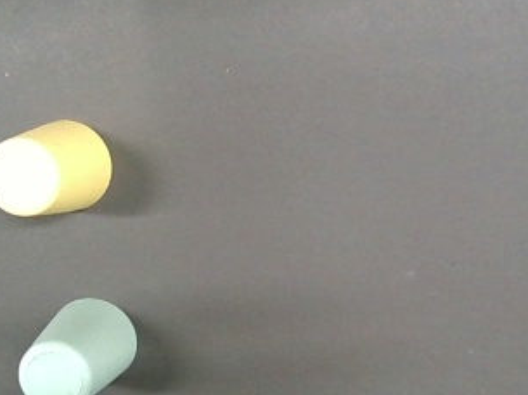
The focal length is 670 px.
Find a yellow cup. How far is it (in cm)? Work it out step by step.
Location: (51, 170)
Opposite edges: (35, 129), (59, 212)
Apparent size = √((59 − 35)² + (212 − 129)²) = 86 px
Physical size ≈ 6.4 cm
Distance = focal length × physical size / apparent size = 670 × 6.4 / 86 = 49.9 cm
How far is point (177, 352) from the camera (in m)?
0.59
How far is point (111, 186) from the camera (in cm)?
56.4
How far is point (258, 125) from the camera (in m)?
0.55
